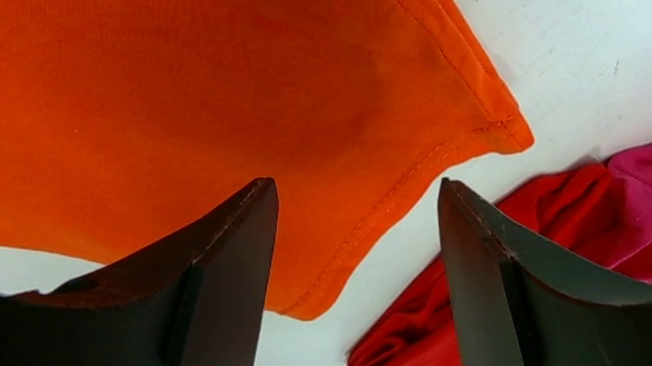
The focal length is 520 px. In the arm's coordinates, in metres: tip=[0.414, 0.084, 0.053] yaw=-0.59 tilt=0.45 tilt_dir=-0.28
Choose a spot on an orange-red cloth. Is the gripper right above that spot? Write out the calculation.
Orange-red cloth: at (191, 4)
Where the gripper would land: (305, 105)
Error right in the picture ~ -0.028 m
Error up in the picture ~ 0.044 m
Picture right, in the arm's axes = (cos(yaw), sin(yaw)) = (cos(-0.59), sin(-0.59)) = (0.831, -0.556)
Picture up, in the arm's axes = (-sin(yaw), cos(yaw)) = (0.556, 0.831)
Move = error right * picture right + error up * picture up = -0.028 * (0.831, -0.556) + 0.044 * (0.556, 0.831) = (0.001, 0.052) m
Goal = tip + move = (0.414, 0.084) + (0.001, 0.052) = (0.415, 0.136) m
Length of the move = sqrt(0.001**2 + 0.052**2) = 0.052 m
Lined up (within 0.02 m)? 0.052 >= 0.02, so no
